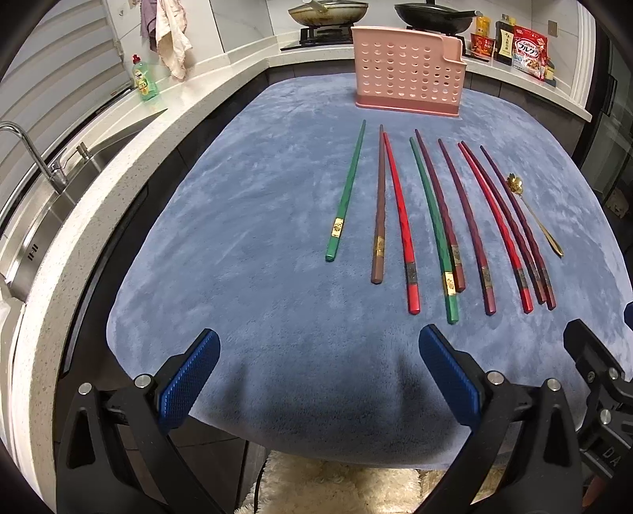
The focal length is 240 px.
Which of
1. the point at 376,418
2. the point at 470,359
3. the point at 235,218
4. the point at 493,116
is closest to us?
the point at 470,359

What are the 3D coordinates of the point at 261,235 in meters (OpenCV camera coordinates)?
(-0.050, -0.019, 0.215)

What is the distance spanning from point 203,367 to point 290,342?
7.5 centimetres

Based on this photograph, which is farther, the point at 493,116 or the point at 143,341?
the point at 493,116

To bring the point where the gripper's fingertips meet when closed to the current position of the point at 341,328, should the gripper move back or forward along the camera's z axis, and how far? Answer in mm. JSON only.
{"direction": "forward", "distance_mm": 31}

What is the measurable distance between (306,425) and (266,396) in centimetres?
3.3

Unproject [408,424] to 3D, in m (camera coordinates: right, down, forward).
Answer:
(0.058, 0.106, 0.119)

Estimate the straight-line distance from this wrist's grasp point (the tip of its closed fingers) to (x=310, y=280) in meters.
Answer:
0.056

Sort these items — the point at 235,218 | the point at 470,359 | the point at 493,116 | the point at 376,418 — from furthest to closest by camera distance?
the point at 493,116
the point at 235,218
the point at 376,418
the point at 470,359

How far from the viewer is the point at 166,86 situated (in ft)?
2.109

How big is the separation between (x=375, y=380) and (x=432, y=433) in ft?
0.185

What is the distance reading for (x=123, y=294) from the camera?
201mm

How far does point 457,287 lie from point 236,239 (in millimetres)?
193

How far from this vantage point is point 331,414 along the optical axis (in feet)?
0.428

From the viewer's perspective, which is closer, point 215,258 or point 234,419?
point 234,419

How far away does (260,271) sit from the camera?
0.194 meters

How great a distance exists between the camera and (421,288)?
0.170 meters

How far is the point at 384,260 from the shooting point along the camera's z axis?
0.612 ft

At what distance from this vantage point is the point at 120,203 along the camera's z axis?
239mm

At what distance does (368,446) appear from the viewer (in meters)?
0.115

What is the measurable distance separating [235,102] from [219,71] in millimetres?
251

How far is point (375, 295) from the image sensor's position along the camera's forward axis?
172 millimetres

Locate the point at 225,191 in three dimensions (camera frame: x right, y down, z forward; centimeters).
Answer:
(-10.5, -7.4, 25.8)

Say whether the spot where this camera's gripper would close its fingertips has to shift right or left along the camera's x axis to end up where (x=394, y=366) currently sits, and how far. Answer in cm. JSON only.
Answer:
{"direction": "right", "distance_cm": 5.1}

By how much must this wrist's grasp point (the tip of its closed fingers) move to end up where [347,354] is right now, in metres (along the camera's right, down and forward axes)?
(0.020, 0.030, 0.021)

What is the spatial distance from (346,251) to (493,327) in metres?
0.134

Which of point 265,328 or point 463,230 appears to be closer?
point 265,328
